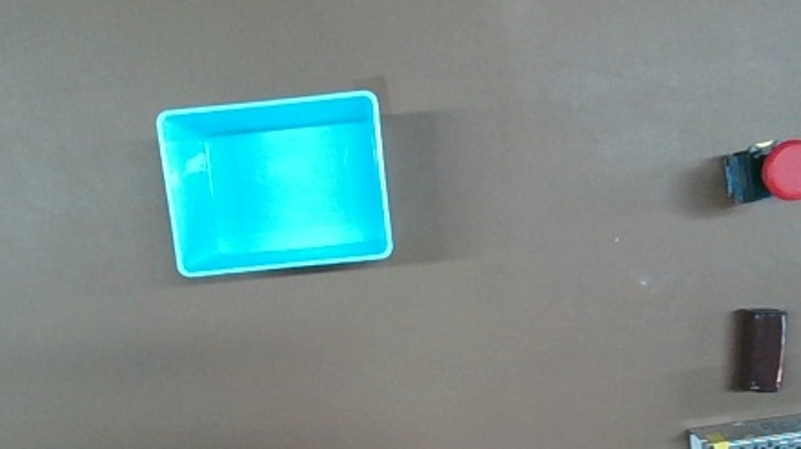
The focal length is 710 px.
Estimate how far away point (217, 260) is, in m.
0.50
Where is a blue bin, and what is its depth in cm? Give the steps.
Location: (273, 180)
Edges: (168, 195), (382, 174)
Apparent size = √((382 - 168)² + (195 - 174)²) = 215 px
True size ≈ 15.4 cm
Distance from the camera = focal length · true size / apparent size = 710 · 15.4 / 215 = 50.9 cm
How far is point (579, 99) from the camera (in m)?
0.52
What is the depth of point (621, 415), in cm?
55.8
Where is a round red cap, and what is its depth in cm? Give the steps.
Location: (790, 171)
Edges: (793, 140), (793, 199)
Apparent size = 199 - 140 = 59 px
True size ≈ 3.7 cm
Distance from the camera = focal length · true size / apparent size = 710 · 3.7 / 59 = 44.5 cm
